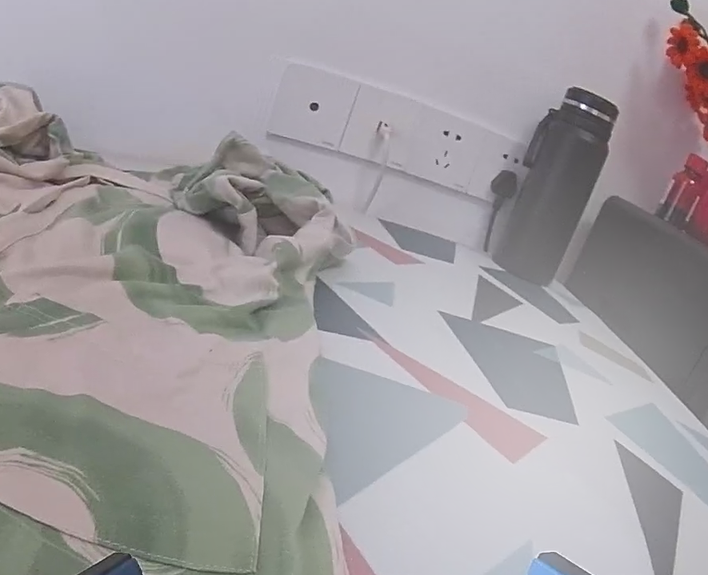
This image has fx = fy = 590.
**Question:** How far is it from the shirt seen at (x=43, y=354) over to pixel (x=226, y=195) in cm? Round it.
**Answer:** My estimate is 21 centimetres.

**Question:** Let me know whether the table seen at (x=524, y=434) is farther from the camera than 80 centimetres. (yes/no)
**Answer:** no

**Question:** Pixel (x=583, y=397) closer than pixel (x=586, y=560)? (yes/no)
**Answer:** no

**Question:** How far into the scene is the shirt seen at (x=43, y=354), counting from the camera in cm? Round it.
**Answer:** It's about 24 centimetres away.

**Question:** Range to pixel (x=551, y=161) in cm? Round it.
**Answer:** 68 centimetres, roughly.

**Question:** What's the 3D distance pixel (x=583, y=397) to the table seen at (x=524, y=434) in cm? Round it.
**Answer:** It's about 12 centimetres.

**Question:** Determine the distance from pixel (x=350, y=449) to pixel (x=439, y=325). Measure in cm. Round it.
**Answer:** approx 21 centimetres

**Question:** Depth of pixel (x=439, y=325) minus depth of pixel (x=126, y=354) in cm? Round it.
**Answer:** Depth difference is 19 centimetres.

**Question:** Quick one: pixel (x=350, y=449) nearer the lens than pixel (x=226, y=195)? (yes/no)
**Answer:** yes

